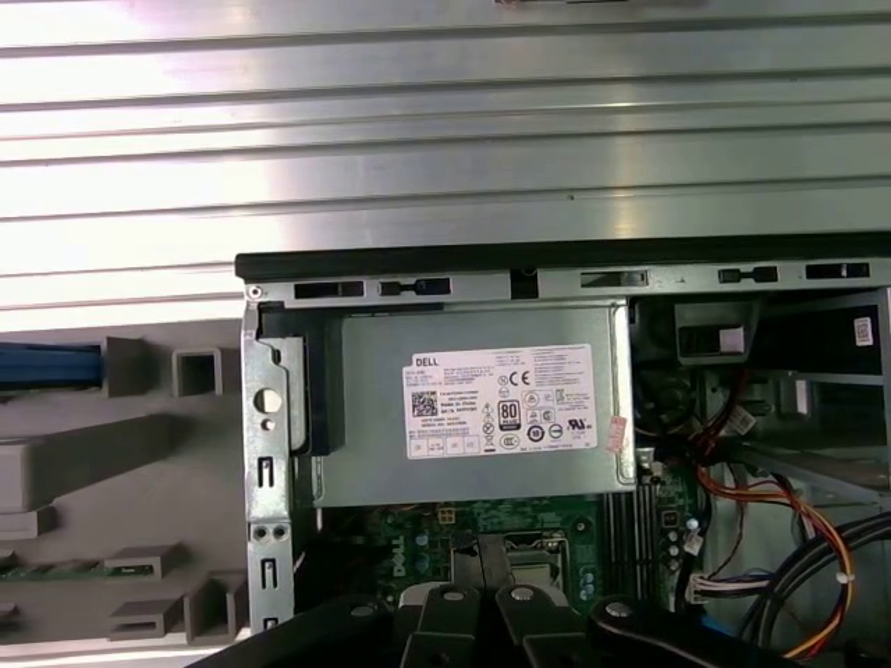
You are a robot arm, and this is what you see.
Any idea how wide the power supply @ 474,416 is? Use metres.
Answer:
0.075
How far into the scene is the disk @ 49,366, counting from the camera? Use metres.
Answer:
0.290
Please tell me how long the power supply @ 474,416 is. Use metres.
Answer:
0.116
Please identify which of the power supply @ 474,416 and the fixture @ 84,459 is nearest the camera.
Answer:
power supply
